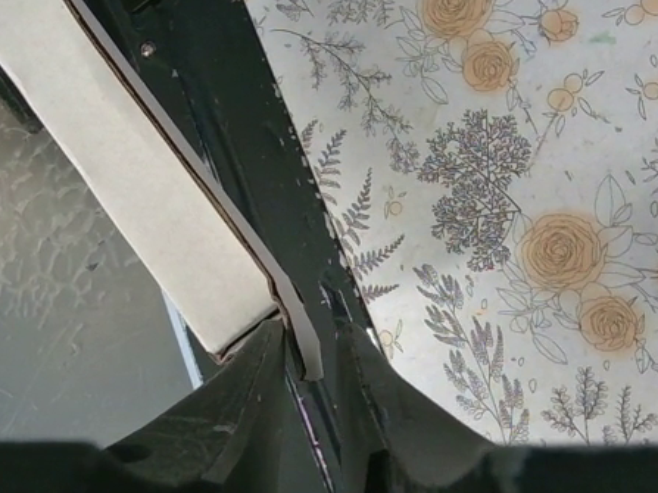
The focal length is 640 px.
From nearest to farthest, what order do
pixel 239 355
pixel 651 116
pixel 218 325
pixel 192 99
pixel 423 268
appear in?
pixel 239 355
pixel 218 325
pixel 651 116
pixel 423 268
pixel 192 99

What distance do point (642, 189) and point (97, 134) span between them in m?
0.261

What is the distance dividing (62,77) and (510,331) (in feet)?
0.836

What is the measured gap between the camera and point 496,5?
0.344 metres

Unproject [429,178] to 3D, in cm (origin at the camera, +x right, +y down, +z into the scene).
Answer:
(5.5, -3.7, 35.4)

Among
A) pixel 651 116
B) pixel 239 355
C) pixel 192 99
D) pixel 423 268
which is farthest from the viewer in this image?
pixel 192 99

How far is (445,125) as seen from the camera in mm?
352

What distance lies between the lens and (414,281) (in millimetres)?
355

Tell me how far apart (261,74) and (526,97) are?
0.163m

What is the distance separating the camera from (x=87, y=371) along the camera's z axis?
1.470 ft

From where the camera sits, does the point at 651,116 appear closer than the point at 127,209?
No

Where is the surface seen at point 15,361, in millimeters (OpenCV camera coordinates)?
(-240, 88, 479)

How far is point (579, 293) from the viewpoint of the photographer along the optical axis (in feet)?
1.051

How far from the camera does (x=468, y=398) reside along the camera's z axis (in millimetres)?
340

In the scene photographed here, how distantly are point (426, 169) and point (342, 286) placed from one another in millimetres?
82

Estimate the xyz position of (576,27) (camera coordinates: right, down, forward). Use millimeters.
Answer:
(126, -112, 327)

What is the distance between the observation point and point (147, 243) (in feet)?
0.506

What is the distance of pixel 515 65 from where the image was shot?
0.338 metres

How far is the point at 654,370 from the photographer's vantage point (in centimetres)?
30.5

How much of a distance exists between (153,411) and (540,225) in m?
0.273

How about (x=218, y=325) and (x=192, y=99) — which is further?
(x=192, y=99)

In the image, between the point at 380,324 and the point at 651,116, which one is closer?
the point at 651,116
